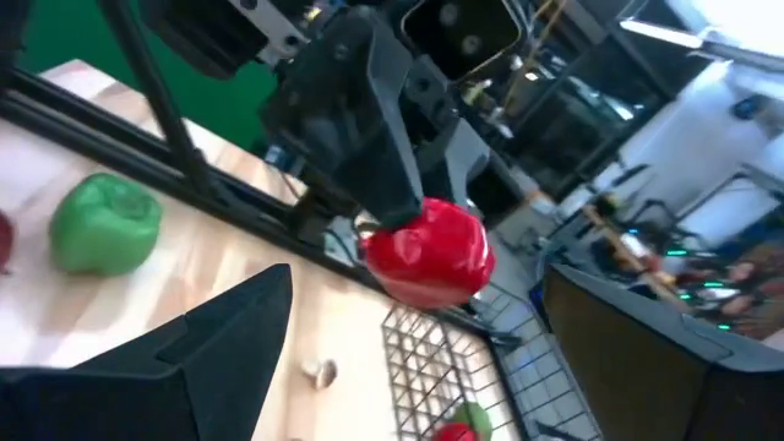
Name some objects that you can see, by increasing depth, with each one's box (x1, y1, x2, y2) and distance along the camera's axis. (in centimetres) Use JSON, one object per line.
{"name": "green fruit", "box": [49, 173, 162, 276], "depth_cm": 30.4}
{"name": "small silver metal object", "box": [300, 359, 338, 390], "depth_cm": 39.9}
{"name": "green fruit", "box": [451, 402, 492, 441], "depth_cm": 46.2}

